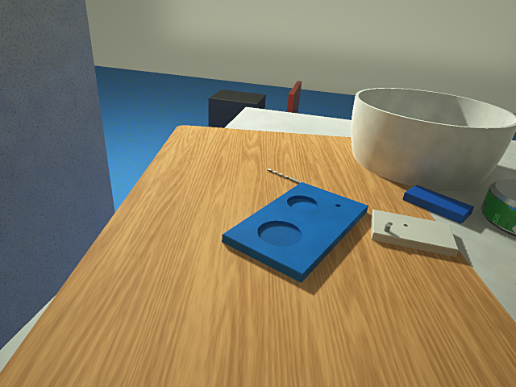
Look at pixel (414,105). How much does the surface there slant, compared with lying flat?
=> 87°
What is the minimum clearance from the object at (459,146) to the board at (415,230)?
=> 9.1 centimeters
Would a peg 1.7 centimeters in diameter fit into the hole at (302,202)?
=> yep
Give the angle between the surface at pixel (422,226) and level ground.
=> 0°
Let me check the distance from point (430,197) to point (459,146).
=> 6.8 centimeters
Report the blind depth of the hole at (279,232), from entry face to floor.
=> 0.3 centimeters
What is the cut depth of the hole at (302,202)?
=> 0.5 centimeters
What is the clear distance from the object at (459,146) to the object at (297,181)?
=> 10.5 centimeters
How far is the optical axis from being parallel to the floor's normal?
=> 62°
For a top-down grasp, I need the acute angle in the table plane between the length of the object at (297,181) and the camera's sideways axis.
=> 40°
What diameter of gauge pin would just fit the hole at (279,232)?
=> 4.1 centimeters
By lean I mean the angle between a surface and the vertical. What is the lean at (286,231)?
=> 90°
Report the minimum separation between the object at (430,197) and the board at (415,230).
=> 2.5 centimeters
